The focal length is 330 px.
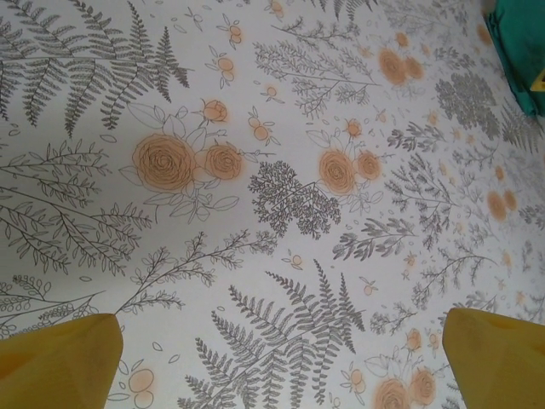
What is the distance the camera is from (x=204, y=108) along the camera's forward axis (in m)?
0.241

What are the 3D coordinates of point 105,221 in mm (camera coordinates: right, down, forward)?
(-98, 10, 190)

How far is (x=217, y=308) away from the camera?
0.690ft

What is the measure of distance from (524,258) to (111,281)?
0.475 meters

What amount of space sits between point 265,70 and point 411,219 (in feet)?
0.649

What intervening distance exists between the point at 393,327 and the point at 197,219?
18.9 centimetres

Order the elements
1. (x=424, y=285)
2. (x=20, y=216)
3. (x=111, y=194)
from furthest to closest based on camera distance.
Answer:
1. (x=424, y=285)
2. (x=111, y=194)
3. (x=20, y=216)

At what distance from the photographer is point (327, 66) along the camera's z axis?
0.320 metres

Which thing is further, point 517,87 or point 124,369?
point 517,87

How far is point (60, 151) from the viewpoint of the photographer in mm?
187

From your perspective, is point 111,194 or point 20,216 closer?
point 20,216

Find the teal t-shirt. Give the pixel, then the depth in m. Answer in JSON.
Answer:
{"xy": [519, 43], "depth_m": 0.539}

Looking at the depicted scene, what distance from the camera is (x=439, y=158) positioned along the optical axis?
378 millimetres

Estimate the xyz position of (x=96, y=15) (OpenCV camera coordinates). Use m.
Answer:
(-0.119, -0.125, 0.217)

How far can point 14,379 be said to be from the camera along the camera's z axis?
6.0cm

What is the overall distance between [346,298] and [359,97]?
198mm

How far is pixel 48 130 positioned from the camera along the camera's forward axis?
18.7 cm

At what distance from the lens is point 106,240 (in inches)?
7.41
